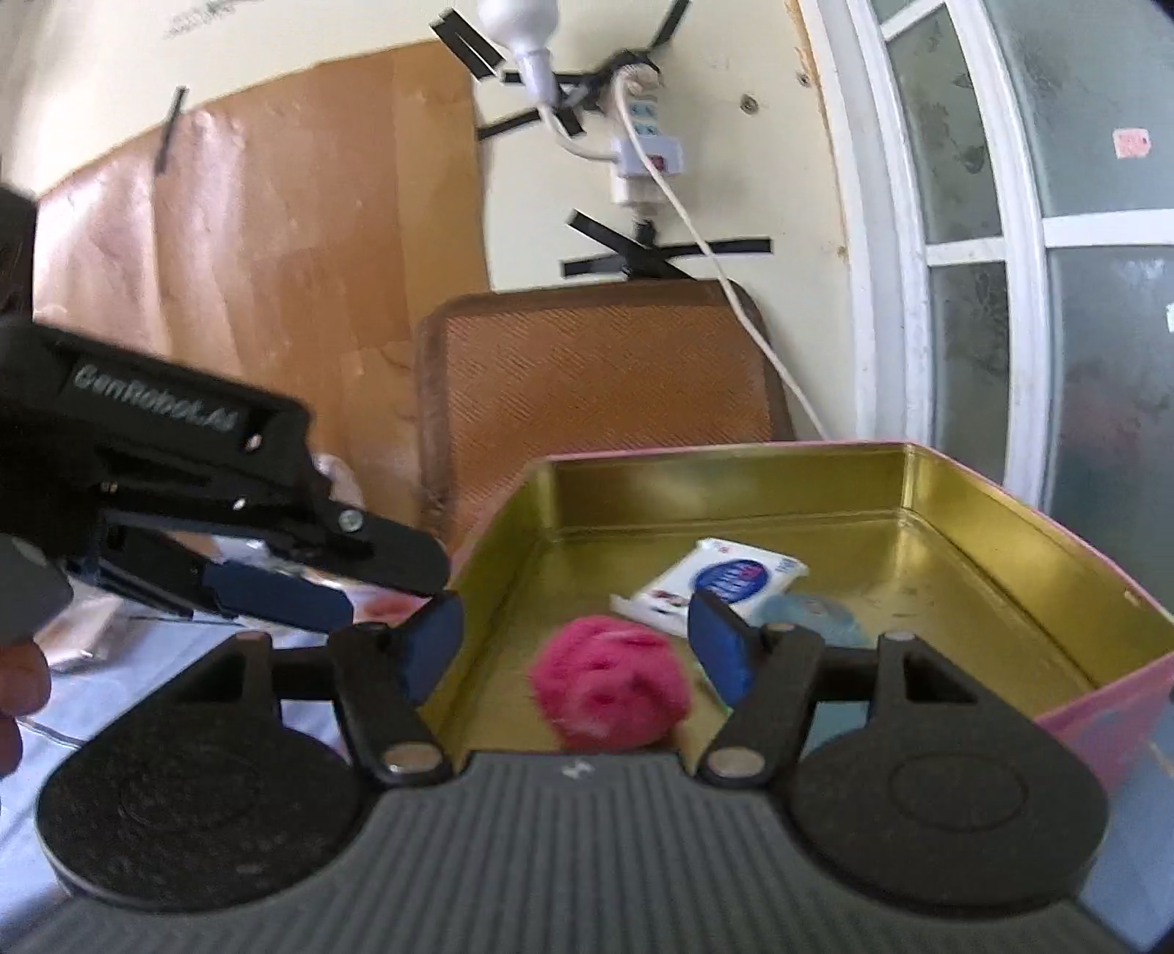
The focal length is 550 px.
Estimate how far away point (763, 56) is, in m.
0.48
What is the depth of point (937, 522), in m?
0.33
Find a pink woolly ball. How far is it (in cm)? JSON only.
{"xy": [609, 684], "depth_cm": 18.2}
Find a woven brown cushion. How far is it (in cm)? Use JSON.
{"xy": [629, 365], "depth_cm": 51.0}
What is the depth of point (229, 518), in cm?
9.7
